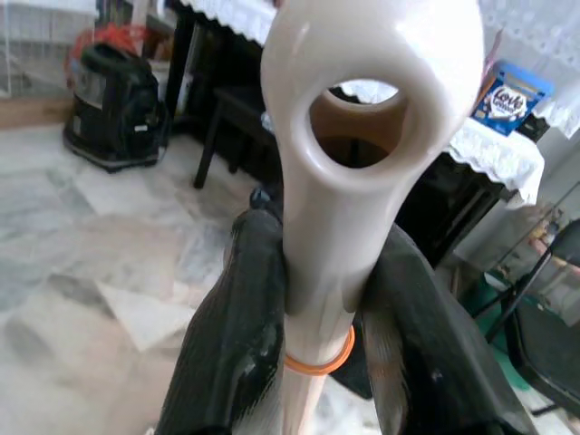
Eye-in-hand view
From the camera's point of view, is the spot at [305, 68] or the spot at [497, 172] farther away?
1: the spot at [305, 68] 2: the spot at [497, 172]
2
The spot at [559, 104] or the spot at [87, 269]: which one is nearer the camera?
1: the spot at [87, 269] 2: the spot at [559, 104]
1
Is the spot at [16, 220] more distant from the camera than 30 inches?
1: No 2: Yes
2
